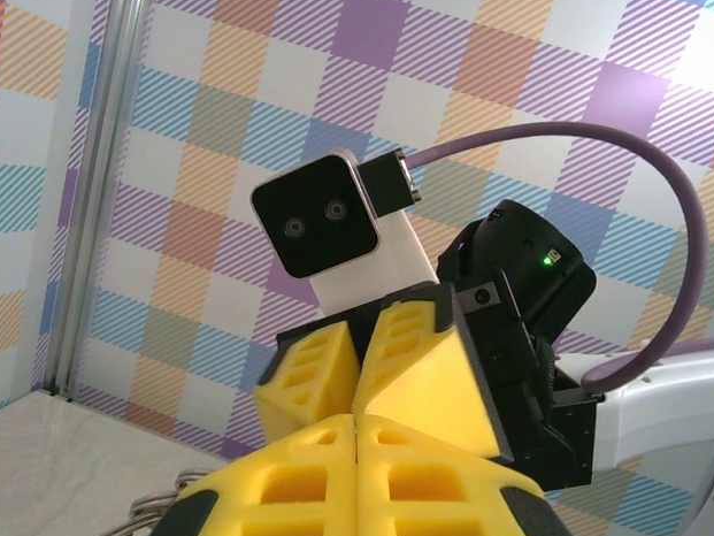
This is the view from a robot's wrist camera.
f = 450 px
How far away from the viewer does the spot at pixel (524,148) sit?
61.5 cm.
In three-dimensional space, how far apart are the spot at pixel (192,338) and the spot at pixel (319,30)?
50.1 cm.
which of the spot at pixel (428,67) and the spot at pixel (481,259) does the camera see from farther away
The spot at pixel (428,67).
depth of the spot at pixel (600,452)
26.0 cm.
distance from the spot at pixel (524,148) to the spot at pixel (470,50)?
15.0 cm.
